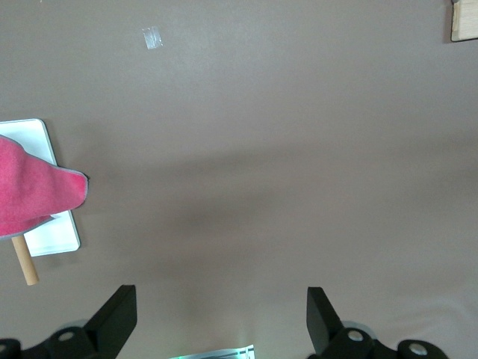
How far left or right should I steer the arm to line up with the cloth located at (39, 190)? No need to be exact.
left 29 centimeters

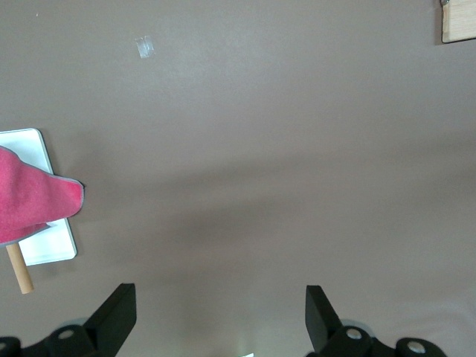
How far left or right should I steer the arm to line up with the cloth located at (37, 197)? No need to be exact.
left 30 centimeters

